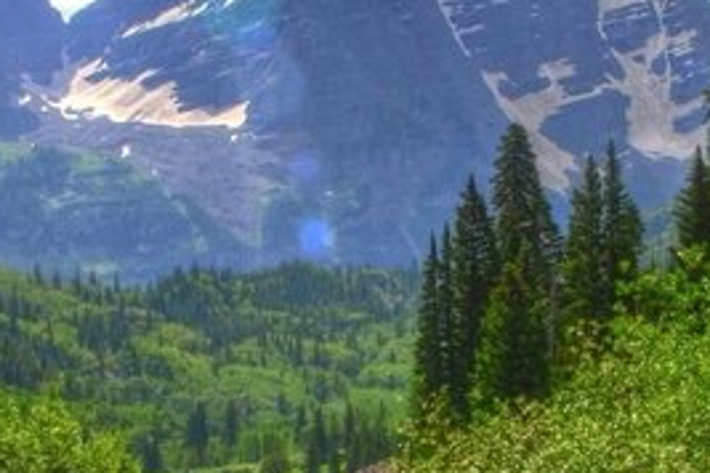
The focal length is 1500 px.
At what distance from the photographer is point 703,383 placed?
3957 cm

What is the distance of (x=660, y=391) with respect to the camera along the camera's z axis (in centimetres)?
4150

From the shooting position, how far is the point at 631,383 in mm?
44891

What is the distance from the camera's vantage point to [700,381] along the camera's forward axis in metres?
40.1

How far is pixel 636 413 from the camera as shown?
39.5m

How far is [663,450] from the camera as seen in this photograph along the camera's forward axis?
116 ft

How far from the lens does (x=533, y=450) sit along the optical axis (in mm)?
45159

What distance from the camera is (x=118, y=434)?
48.0m

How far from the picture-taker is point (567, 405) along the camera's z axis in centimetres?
4703
